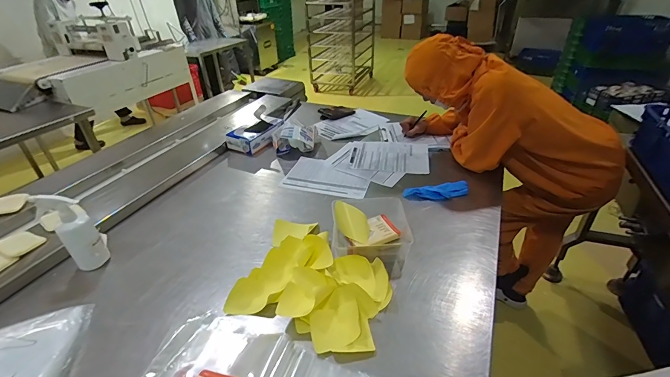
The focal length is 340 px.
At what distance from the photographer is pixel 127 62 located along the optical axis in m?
2.268

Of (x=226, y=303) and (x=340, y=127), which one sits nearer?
(x=226, y=303)

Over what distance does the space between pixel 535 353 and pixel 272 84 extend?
6.003 ft

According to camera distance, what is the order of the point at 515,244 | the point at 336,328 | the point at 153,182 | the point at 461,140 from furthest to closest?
1. the point at 515,244
2. the point at 153,182
3. the point at 461,140
4. the point at 336,328

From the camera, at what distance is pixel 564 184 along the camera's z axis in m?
1.090

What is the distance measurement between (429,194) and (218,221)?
65.7 centimetres

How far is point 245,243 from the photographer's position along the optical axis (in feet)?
2.969

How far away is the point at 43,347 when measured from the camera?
646 millimetres

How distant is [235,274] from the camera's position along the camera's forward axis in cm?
81.2

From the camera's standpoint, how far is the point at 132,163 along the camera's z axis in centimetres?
128.6

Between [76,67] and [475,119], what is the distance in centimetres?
249.6

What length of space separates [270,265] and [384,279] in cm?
26.8

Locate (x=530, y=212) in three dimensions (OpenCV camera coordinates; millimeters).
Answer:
(704, 85, 1223)

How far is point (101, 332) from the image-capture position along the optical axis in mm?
700

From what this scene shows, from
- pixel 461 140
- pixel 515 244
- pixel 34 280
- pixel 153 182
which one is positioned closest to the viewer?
pixel 34 280

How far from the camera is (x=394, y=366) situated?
623 millimetres

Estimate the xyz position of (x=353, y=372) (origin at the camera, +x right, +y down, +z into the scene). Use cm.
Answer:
(3.3, 33.4, 61.7)

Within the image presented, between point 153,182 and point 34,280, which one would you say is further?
point 153,182

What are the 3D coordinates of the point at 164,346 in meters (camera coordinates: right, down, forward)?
(-0.324, 0.300, 0.643)

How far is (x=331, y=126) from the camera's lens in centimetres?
151.6

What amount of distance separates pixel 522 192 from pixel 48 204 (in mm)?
1397

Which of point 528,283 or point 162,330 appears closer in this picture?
point 162,330

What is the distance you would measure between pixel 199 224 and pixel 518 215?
1.100 m
